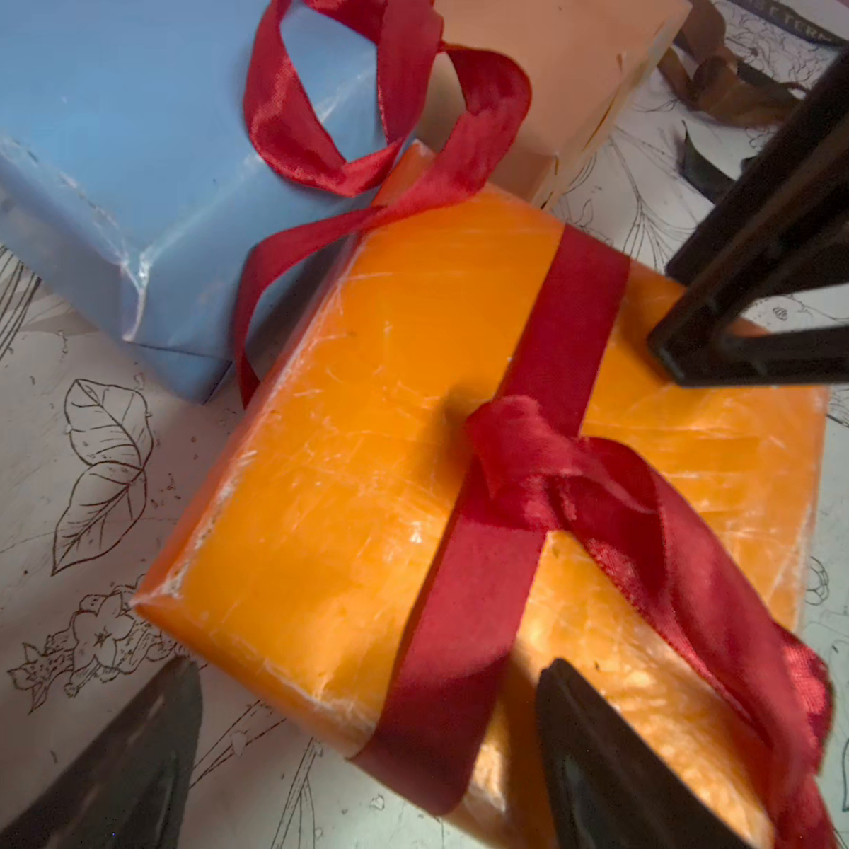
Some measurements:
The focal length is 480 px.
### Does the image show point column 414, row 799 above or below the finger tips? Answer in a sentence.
Point column 414, row 799 appears below the finger tips in the image.

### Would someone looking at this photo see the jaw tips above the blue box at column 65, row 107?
No.

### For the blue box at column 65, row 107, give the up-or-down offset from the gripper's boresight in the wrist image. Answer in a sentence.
In the eye-in-hand camera, the up/down gap between the gripper's aim and the blue box is 9.9 centimeters up.

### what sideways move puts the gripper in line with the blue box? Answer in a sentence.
The left-right offset of the blue box with respect to the end effector is 7.9 centimeters left.

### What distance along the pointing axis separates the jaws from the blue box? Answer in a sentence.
Counting only the direction the gripper points, the blue box is ahead of the jaw tips by 8.3 centimeters.

